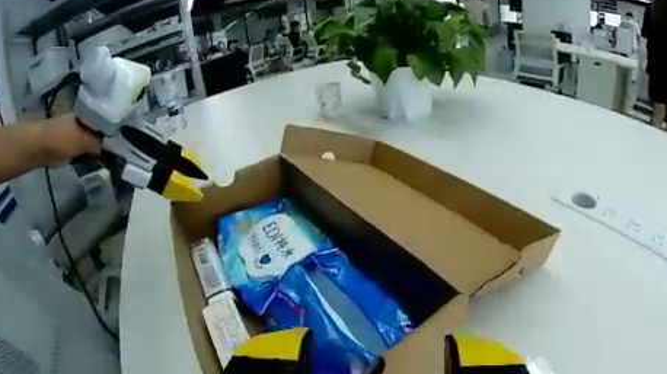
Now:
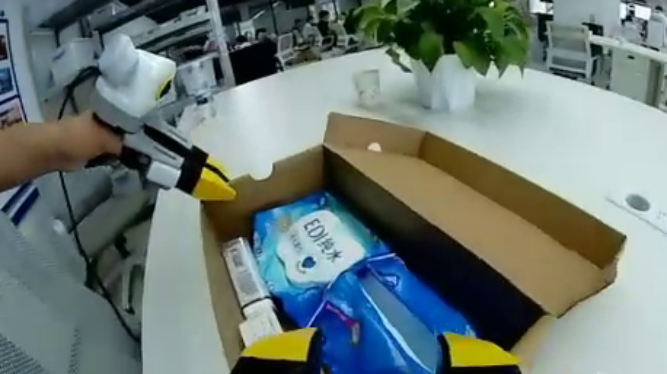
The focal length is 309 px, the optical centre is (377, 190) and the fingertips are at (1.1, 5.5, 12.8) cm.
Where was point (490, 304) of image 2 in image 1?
[418, 291]
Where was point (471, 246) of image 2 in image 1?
[398, 239]
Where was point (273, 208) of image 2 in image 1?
[235, 212]
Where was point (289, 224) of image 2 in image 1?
[249, 227]
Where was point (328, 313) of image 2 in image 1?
[279, 300]
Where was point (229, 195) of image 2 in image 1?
[197, 197]
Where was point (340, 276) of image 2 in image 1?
[290, 268]
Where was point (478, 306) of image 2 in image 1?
[408, 292]
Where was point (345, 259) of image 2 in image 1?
[296, 255]
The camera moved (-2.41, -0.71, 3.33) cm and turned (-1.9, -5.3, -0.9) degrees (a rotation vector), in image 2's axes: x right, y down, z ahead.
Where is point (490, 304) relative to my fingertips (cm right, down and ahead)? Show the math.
Match in image 1: (418, 291)
Lens distortion: too large to triangulate
Depth by eye ~ 17.2 cm
Right of the camera ~ 7.0 cm
Down from the camera ~ 7.1 cm
Offset = (right, down, depth) - fingertips = (7.0, 7.1, 17.2) - (1.1, 5.5, 12.8) = (5.9, 1.6, 4.4) cm
Between the fingers? no
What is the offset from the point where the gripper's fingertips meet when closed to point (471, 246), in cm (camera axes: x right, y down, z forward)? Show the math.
Match in image 1: (398, 239)
Lens distortion: too large to triangulate
Depth by eye ~ 18.5 cm
Right of the camera ~ 5.9 cm
Down from the camera ~ 3.5 cm
Offset = (right, down, depth) - fingertips = (5.9, 3.5, 18.5) - (1.1, 5.5, 12.8) = (4.8, -2.0, 5.7) cm
Between the fingers? no
